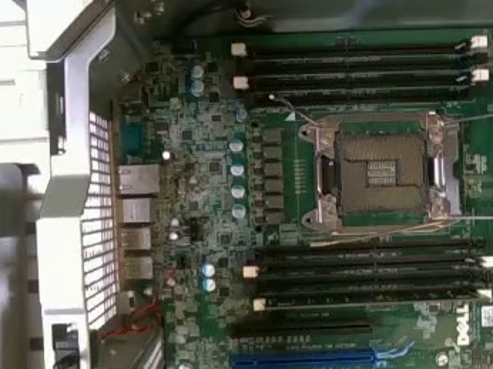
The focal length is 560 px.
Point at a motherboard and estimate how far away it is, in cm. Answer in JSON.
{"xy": [365, 210], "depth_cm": 35.4}
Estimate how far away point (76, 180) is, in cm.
22.0
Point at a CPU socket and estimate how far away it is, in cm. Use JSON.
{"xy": [381, 164], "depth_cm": 35.4}
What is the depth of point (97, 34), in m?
0.22
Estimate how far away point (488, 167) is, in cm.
35.5
